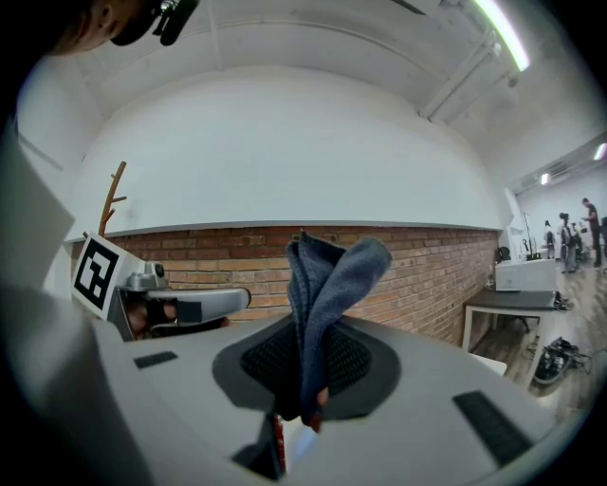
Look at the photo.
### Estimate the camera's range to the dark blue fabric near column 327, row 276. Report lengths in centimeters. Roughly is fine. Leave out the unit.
10

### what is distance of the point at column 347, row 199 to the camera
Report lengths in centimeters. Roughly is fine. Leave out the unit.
64

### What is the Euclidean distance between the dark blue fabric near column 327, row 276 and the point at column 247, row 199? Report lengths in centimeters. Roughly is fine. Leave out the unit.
57

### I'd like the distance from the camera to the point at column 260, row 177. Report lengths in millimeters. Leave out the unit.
593

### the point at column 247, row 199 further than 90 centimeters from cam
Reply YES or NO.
NO.

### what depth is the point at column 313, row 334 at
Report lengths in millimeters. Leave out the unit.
84

